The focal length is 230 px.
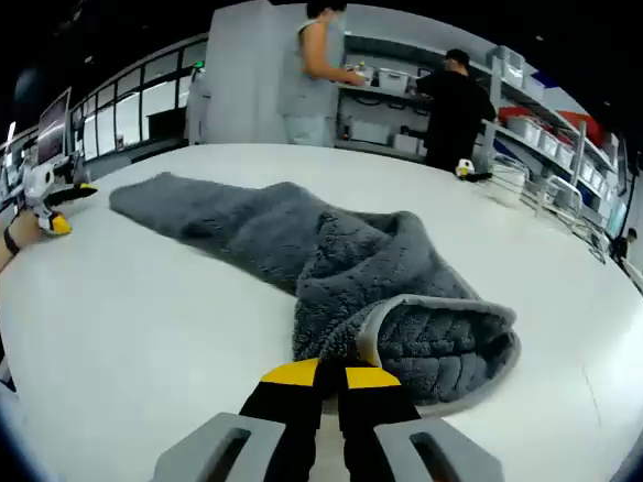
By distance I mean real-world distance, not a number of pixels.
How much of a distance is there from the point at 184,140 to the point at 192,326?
9.483 feet

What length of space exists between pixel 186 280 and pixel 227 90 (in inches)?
112.74

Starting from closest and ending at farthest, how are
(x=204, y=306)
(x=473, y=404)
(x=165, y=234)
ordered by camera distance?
(x=473, y=404), (x=204, y=306), (x=165, y=234)

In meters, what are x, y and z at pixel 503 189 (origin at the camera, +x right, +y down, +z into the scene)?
(0.583, -0.176, 0.568)

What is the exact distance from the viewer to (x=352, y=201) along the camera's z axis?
377mm

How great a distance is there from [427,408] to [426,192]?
0.507 m

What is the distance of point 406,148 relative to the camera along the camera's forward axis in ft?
6.881

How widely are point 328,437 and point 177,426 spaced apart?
0.259ft

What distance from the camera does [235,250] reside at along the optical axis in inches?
8.45

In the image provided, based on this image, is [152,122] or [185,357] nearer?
[185,357]

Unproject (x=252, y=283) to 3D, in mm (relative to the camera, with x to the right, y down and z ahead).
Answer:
(-56, 34, 183)

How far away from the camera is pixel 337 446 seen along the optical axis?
7.9 centimetres

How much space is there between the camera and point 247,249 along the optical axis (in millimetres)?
211

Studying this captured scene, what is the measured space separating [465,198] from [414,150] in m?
1.844

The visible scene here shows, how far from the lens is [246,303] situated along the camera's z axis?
16.2 centimetres

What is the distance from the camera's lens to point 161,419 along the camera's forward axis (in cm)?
7.3

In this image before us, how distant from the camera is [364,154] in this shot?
3.155 feet

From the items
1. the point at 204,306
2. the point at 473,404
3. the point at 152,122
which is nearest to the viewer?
the point at 473,404

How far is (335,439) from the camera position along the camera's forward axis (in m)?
0.083

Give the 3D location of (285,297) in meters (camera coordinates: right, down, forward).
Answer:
(-0.027, 0.043, 0.172)

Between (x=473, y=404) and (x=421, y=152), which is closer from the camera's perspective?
(x=473, y=404)

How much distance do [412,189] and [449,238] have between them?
0.246 m

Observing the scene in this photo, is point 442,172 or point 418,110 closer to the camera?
point 442,172
